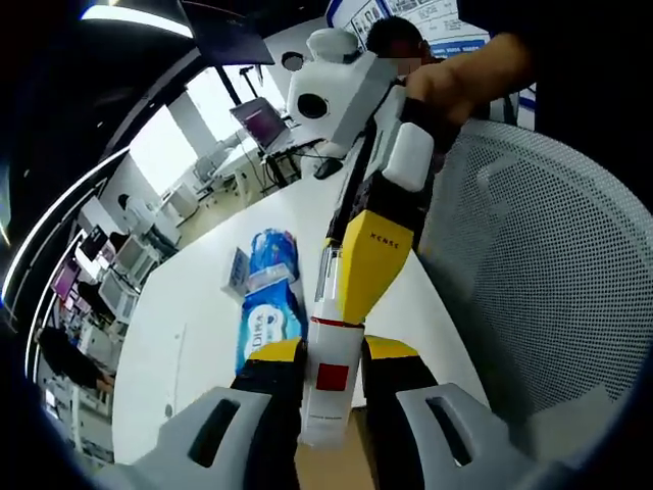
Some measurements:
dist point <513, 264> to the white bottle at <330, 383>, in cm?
19.5 centimetres

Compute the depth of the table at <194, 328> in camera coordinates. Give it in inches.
16.7 inches

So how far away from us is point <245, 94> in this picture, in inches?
135.1 inches

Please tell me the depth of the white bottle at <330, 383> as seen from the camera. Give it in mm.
95 millimetres

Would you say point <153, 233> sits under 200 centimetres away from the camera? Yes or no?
No

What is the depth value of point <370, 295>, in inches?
3.6 inches

